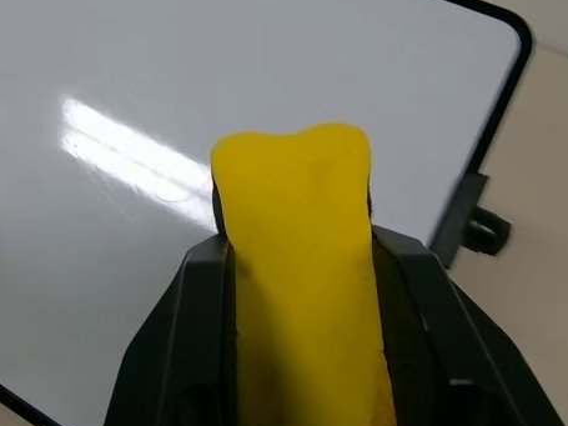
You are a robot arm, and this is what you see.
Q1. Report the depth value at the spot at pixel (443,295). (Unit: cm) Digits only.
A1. 7.5

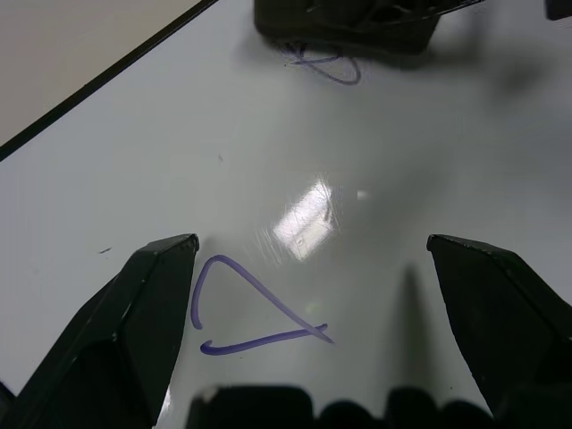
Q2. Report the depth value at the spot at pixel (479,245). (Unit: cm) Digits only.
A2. 8.3

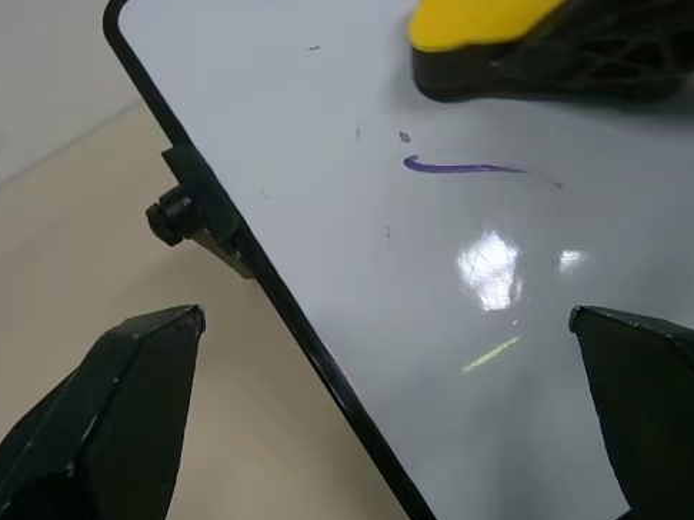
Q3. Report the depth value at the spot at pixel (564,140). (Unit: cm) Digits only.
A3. 14.7

